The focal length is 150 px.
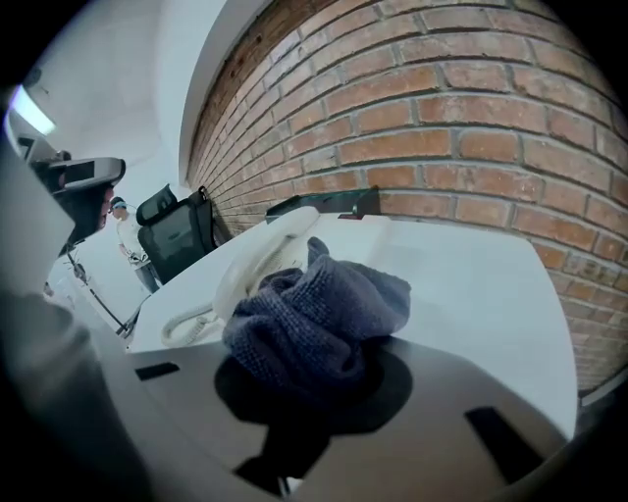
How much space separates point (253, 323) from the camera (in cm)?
6.4

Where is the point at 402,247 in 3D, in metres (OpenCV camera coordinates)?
(0.149, -0.006, 0.238)

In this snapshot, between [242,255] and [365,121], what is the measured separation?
0.334m

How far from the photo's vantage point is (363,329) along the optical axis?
7.3 cm

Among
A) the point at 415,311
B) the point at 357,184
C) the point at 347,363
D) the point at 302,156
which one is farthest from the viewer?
the point at 302,156

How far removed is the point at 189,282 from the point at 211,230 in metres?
1.135

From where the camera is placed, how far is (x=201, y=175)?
1129 millimetres

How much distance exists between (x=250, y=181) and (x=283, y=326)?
2.377 feet

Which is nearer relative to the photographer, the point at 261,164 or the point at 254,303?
the point at 254,303

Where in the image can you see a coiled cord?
[185,324]

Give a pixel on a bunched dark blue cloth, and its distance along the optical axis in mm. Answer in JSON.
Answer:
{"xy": [319, 312], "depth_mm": 69}

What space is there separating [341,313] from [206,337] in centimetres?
21.3

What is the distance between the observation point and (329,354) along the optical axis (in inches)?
2.47

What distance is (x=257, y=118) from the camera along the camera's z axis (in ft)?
1.266

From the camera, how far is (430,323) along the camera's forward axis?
127 millimetres

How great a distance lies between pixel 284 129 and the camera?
0.360 m

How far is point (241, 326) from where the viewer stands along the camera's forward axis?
2.46 inches

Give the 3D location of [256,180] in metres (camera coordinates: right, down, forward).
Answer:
(-0.263, -0.306, 0.588)

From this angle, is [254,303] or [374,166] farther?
[374,166]
